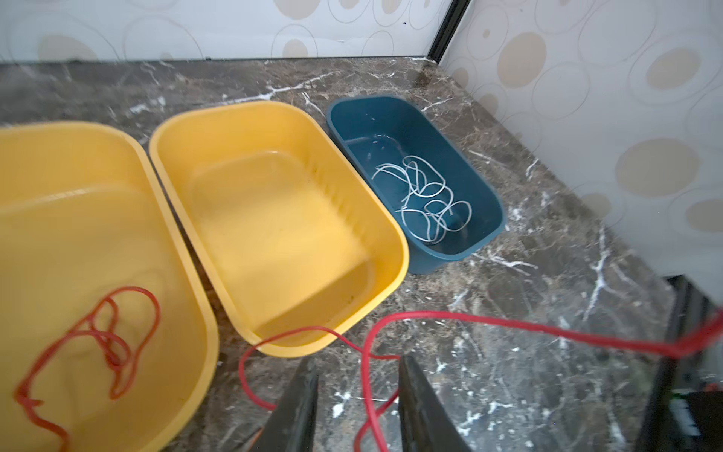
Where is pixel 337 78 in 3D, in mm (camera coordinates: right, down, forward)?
(-39, -266, 488)

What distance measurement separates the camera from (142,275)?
0.717ft

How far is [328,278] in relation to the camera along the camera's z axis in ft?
0.885

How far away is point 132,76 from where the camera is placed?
0.338 meters

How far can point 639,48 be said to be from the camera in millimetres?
447

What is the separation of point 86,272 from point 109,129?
11.3 cm

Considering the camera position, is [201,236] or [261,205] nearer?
[201,236]

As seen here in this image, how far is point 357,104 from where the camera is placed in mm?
353

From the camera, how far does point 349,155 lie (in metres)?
0.282

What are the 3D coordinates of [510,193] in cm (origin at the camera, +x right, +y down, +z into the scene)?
(27.5, -5.5, 45.8)

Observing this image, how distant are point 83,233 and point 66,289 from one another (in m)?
0.047

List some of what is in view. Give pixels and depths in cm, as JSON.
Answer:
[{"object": "blue bin", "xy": [392, 126], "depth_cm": 40.8}]

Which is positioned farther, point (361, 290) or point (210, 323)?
point (361, 290)

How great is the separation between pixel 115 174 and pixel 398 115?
1.153 ft

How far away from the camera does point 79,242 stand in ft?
0.711

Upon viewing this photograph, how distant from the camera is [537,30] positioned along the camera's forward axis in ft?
1.792

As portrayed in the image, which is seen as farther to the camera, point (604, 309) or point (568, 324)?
point (604, 309)

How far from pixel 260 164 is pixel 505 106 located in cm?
62.8
